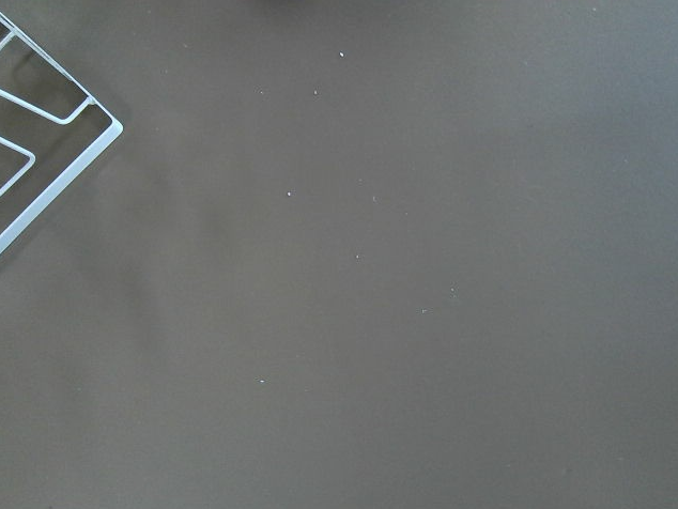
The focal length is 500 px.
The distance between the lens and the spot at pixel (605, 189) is 0.36 metres.
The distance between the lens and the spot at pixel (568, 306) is 0.35 metres.
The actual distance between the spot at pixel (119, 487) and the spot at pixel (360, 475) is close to 0.16 metres.
